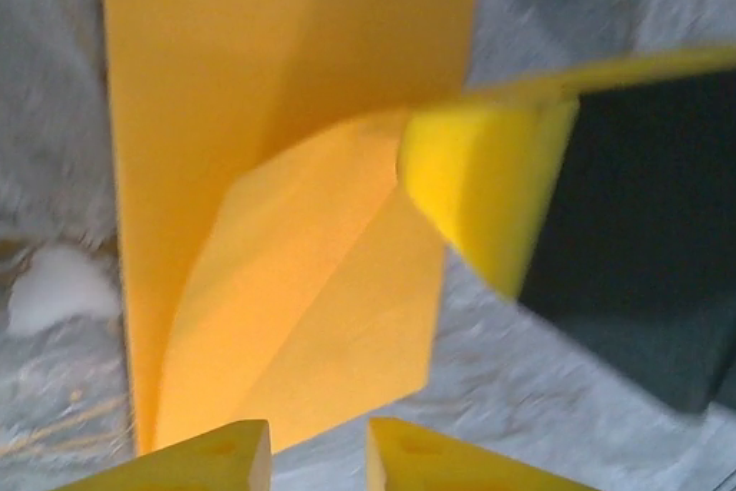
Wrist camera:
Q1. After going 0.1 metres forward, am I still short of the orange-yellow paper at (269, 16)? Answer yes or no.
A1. no

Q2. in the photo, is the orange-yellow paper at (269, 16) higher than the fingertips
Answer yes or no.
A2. yes

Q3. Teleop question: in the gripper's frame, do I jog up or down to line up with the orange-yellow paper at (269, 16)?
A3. up

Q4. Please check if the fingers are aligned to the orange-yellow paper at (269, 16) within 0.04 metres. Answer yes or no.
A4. no

